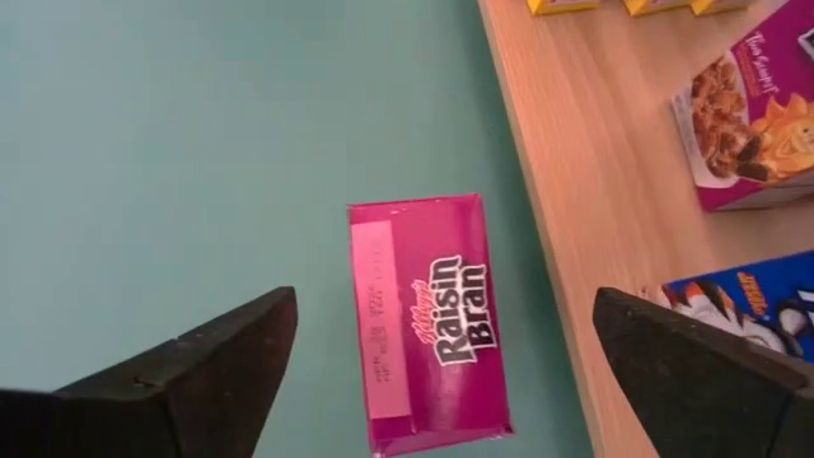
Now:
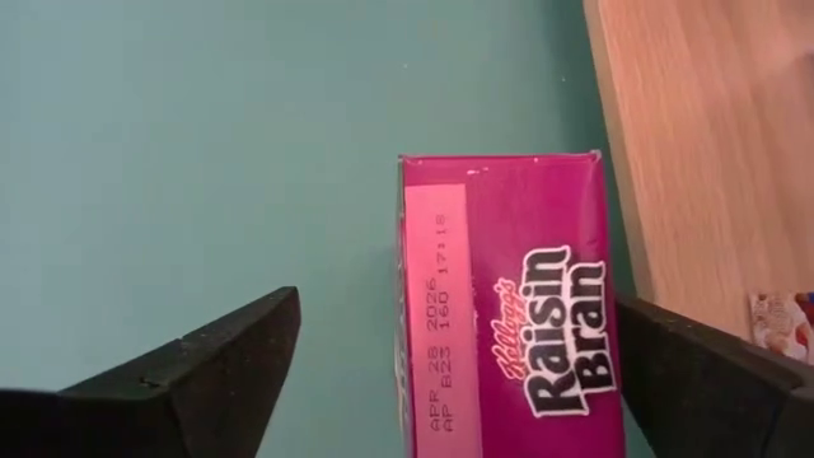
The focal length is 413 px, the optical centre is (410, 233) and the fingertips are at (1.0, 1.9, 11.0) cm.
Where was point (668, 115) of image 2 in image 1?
[565, 154]
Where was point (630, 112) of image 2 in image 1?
[535, 153]
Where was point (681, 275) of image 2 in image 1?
[583, 274]
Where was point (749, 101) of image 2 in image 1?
[625, 140]
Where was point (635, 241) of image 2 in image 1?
[546, 248]
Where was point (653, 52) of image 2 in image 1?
[550, 109]
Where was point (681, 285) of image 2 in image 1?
[584, 284]
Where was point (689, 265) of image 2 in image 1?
[590, 268]
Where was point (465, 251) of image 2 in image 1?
[392, 264]
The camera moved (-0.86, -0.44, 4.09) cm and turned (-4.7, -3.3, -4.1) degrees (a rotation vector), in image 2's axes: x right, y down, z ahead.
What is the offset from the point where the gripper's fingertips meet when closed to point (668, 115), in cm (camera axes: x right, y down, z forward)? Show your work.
Match in image 1: (565, 154)
Lens distortion: small
With the camera's turn undone = (565, 154) rotated by (4.7, 3.3, 4.1) degrees = (603, 129)
Shift in x = 603 - 668 = -65 px
Pixels from centre = 603 - 410 = 193 px
Depth = (focal length * move right - pixels from centre * move ahead) / shift = (413 * (-0.86) - 193 * 4.09) / (-65) = (-355.18 - 789.37) / (-65) = -1144.55 / (-65) = 17.6 cm
Right of the camera ~ 11.2 cm
Down from the camera ~ -5.1 cm
Offset = (right, down, depth) - fingertips = (11.2, -5.1, 17.6) - (1.0, 1.9, 11.0) = (10.2, -7.0, 6.6) cm
Would closing now pinch that exact spot? no
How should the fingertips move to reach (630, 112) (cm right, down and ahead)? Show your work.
Match in image 1: (535, 153)
Lens distortion: small
With the camera's turn undone = (535, 153) rotated by (4.7, 3.3, 4.1) degrees = (571, 126)
Shift in x = 571 - 630 = -59 px
Pixels from centre = 571 - 410 = 161 px
Depth = (focal length * move right - pixels from centre * move ahead) / shift = (413 * (-0.86) - 161 * 4.09) / (-59) = (-355.18 - 658.49) / (-59) = -1013.67 / (-59) = 17.2 cm
Right of the camera = (x - centre x) * depth / focal length = (630 - 410) * 17.2 / 413 = 9.2 cm
Down from the camera = (y - centre y) * depth / focal length = (112 - 233) * 17.2 / 413 = -5.0 cm
Offset = (right, down, depth) - fingertips = (9.2, -5.0, 17.2) - (1.0, 1.9, 11.0) = (8.2, -6.9, 6.2) cm
Would closing now pinch that exact spot? no
